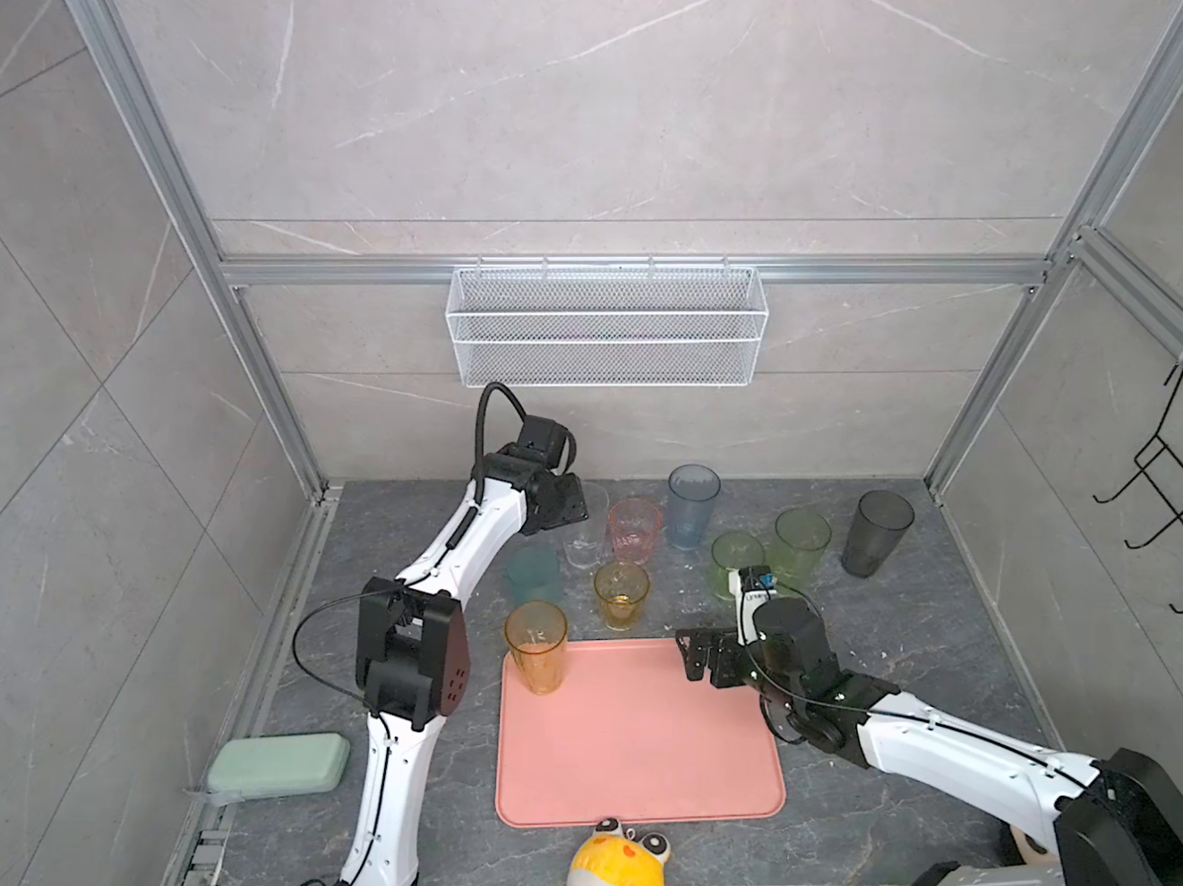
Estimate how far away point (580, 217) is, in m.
0.893
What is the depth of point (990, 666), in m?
0.994
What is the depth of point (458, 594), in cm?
62.1
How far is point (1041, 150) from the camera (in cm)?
84.3
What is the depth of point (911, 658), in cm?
100.3
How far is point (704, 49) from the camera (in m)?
0.746
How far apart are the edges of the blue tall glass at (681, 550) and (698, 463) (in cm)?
15.3
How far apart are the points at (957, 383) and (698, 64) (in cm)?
67.4
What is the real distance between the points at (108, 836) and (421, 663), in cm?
49.7
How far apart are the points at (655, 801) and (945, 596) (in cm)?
60.1
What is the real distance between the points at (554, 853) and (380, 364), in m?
0.788
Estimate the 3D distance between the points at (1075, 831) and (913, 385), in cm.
85.7
